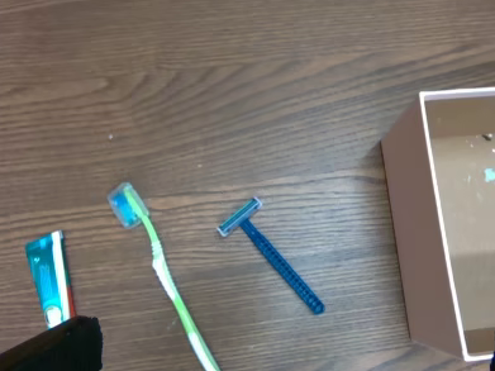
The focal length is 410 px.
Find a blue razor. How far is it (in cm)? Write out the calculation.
Position in the image: (238, 219)
Endpoints: (236, 213), (320, 313)
Apparent span = √((320 - 236)² + (313 - 213)²) = 131 px
Real span ≈ 11.2 cm
Depth = focal length × real span / apparent span = 410 × 11.2 / 131 = 35.1 cm
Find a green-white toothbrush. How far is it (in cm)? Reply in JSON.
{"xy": [132, 212], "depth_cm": 35.5}
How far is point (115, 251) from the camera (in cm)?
35.6
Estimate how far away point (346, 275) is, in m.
0.366
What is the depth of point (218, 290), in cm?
35.5
